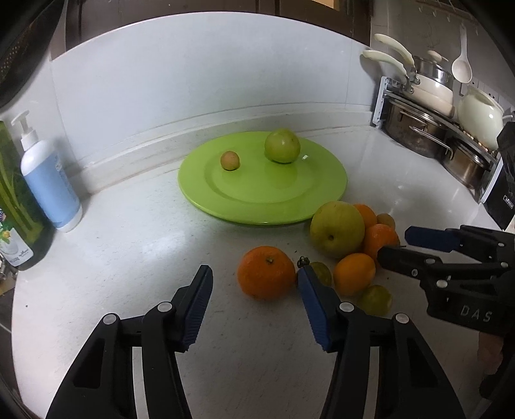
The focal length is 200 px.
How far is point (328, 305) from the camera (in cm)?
7.6
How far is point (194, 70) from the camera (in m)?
0.226
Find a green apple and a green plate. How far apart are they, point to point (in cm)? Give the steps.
Green apple: pixel (281, 144), depth ~ 24.9 cm
Green plate: pixel (265, 191), depth ~ 22.9 cm
Gap across the image ~ 7.0 cm
Depth gap = 24.9 - 22.9 = 2.0 cm
Straight-line distance = sqrt(gap across the image**2 + depth gap**2) = sqrt(7.0**2 + 2.0**2) = 7.3 cm
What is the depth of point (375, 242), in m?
0.143
